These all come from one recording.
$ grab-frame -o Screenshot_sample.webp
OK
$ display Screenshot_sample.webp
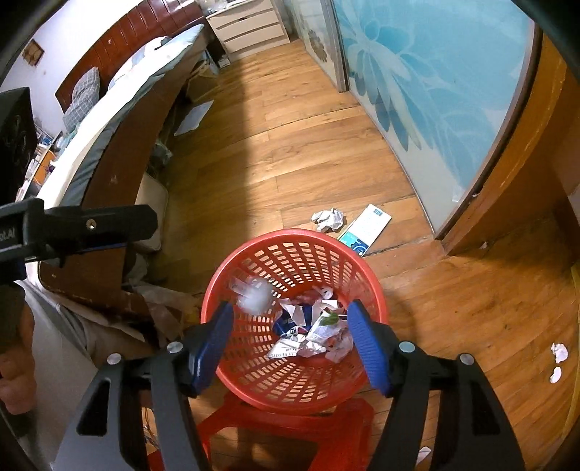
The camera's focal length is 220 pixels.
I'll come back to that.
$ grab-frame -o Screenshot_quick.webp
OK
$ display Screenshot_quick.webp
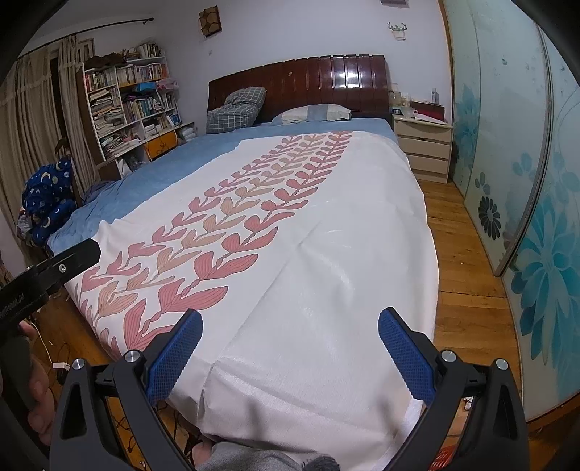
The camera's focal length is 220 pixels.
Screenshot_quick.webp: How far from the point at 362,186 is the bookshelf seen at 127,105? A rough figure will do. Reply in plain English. Roughly 277 cm in a straight line.
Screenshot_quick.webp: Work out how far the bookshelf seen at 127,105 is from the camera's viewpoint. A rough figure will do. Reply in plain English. The bookshelf seen at 127,105 sits about 163 cm away.
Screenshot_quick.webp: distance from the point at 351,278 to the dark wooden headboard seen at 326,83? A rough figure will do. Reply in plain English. approx 204 cm
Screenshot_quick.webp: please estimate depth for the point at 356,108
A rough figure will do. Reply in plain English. The point at 356,108 sits about 161 cm away.
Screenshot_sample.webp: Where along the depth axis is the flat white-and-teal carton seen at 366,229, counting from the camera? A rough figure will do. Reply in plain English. It's about 56 cm away.
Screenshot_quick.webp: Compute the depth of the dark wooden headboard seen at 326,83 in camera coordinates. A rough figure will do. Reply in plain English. Roughly 160 cm from the viewpoint.
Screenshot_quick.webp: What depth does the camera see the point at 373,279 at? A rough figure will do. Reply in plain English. It's about 26 cm away.
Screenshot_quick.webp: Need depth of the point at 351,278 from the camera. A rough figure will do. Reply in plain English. I'd say 26 cm.
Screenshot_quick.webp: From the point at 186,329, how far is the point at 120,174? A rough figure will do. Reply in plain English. 236 cm
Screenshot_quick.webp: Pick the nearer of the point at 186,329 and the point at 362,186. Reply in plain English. I'd say the point at 186,329.
